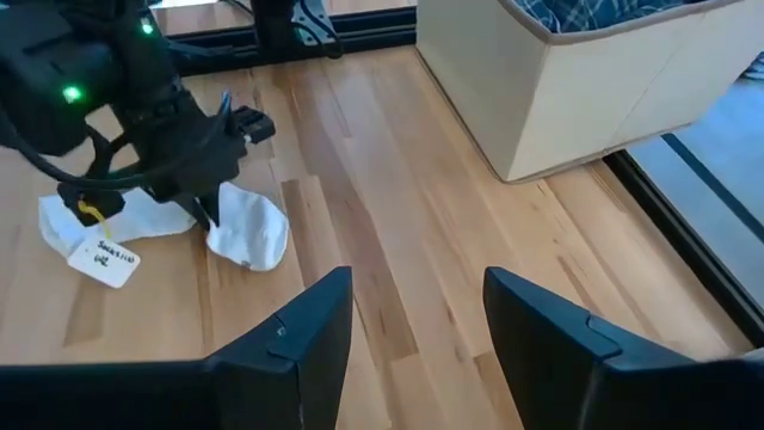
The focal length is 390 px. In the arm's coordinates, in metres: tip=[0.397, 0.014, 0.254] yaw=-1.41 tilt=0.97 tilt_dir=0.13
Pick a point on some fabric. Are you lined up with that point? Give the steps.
Fabric: pixel (251, 237)
Spot straight below the gripper: (387, 416)
Offset right in the image ≈ -0.143 m
Offset up in the image ≈ 0.162 m
Image right, in the arm's axes = (cos(yaw), sin(yaw)) = (cos(-1.41), sin(-1.41)) = (0.160, -0.987)
Image up, in the arm's axes = (-sin(yaw), cos(yaw)) = (0.987, 0.160)
Move = offset right * image right + offset up * image up = -0.143 * (0.160, -0.987) + 0.162 * (0.987, 0.160) = (0.137, 0.167) m
New position = tip + move = (0.397, 0.014) + (0.137, 0.167) = (0.534, 0.181) m
Distance to move = sqrt(0.137^2 + 0.167^2) = 0.216 m
Lined up (within 0.02 m)? 0.216 >= 0.02, so no
